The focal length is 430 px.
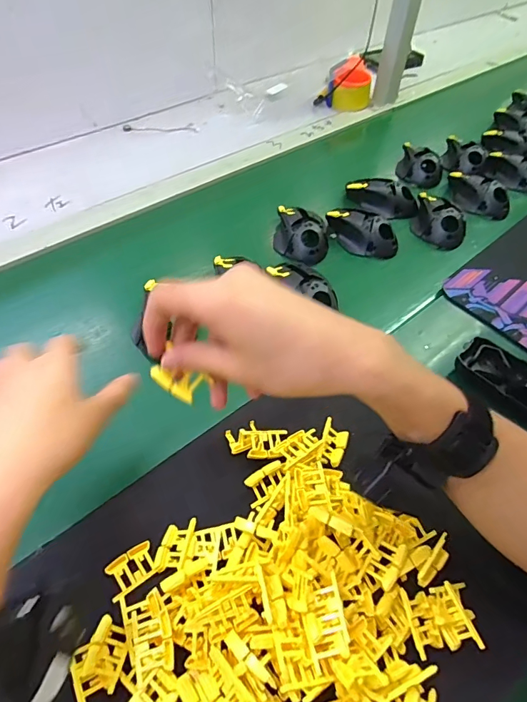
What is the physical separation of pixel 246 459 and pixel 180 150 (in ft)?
2.152

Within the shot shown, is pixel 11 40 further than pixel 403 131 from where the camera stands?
No

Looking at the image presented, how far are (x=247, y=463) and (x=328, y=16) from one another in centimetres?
93.8

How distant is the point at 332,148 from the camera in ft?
3.239

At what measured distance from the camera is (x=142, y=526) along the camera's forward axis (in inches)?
16.05

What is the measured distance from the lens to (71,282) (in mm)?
633

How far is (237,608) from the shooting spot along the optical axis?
11.54 inches

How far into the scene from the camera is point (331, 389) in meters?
0.256

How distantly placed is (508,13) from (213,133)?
125.1 cm

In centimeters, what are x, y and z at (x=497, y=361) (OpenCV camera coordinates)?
(25.3, 1.1, 46.0)

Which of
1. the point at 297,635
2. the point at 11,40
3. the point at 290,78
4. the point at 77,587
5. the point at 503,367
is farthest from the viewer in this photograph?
the point at 290,78

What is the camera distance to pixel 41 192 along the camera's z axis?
26.72 inches

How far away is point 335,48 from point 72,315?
0.779 metres

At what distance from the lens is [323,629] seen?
286mm

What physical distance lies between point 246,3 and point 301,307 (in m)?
0.999

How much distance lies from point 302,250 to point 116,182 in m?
0.380

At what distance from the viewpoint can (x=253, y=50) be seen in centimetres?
99.0

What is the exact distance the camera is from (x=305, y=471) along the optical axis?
361 millimetres

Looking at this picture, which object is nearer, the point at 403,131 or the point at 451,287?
the point at 451,287

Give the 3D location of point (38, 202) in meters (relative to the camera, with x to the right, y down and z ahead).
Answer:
(-0.349, -0.230, 0.659)

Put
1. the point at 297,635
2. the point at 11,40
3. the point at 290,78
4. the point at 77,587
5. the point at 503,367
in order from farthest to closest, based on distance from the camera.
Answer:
the point at 290,78 > the point at 11,40 > the point at 503,367 > the point at 77,587 > the point at 297,635

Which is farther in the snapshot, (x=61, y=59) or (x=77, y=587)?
(x=61, y=59)

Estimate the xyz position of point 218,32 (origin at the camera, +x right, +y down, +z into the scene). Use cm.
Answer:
(-10.3, -73.4, 98.0)
